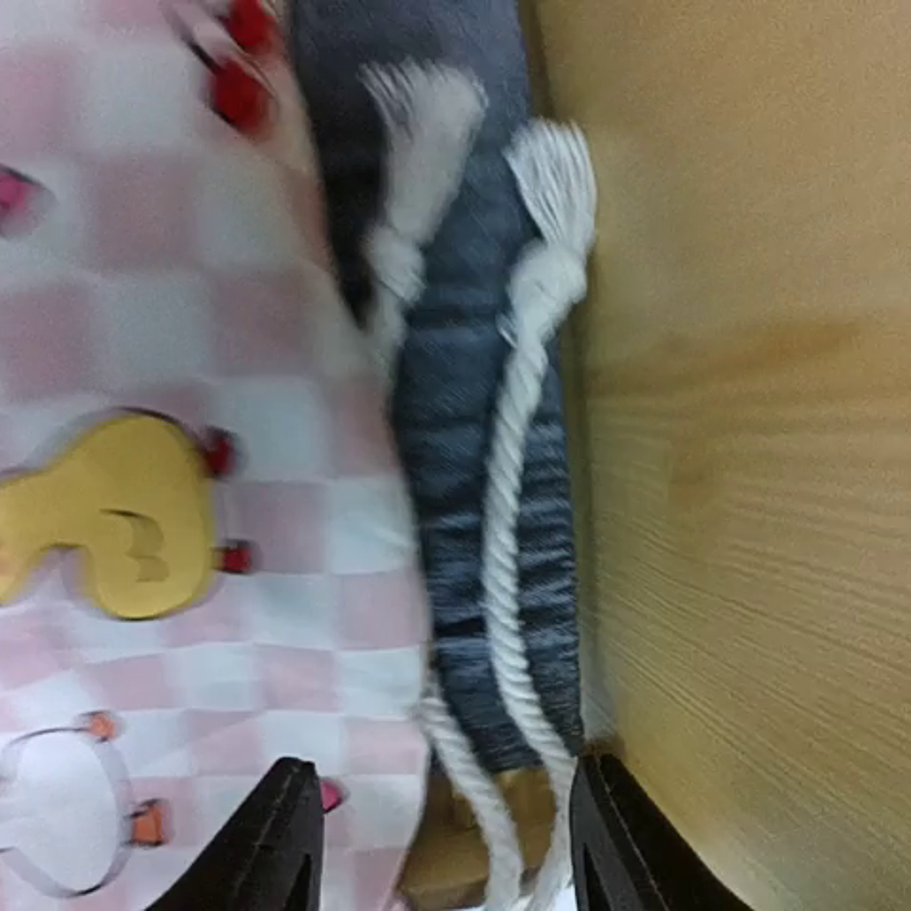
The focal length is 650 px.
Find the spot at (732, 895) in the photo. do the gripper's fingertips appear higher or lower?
higher
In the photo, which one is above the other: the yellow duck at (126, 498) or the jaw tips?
the yellow duck at (126, 498)
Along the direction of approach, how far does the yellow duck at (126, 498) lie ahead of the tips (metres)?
0.017 metres
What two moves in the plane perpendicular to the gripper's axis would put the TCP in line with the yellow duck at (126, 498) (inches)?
left by 1.9 inches, then up by 1.7 inches
